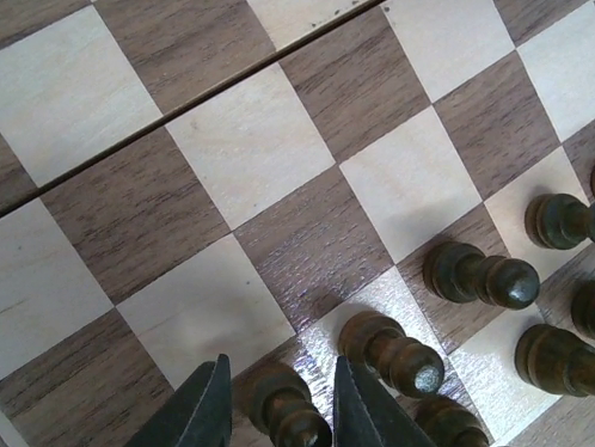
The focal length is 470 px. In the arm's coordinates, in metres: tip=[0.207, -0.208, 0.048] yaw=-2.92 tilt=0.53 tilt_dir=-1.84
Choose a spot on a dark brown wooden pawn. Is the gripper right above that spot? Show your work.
Dark brown wooden pawn: pixel (286, 415)
Going straight down, the gripper lands at: (273, 374)
Gap right in the picture ≈ 0.001 m
Gap up in the picture ≈ -0.005 m
Picture right, in the arm's axes = (cos(yaw), sin(yaw)) = (cos(-2.92), sin(-2.92)) = (-0.976, -0.220)
Picture up, in the arm's axes = (-sin(yaw), cos(yaw)) = (0.220, -0.976)
Move = gap right × picture right + gap up × picture up = 0.001 × (-0.976, -0.220) + (-0.005) × (0.220, -0.976) = (-0.002, 0.005) m
Goal = tip + move = (0.207, -0.208) + (-0.002, 0.005) = (0.205, -0.203) m
Length of the move = √((-0.002)² + 0.005²) = 0.005 m
Lined up (within 0.02 m)? 0.005 < 0.02, so yes
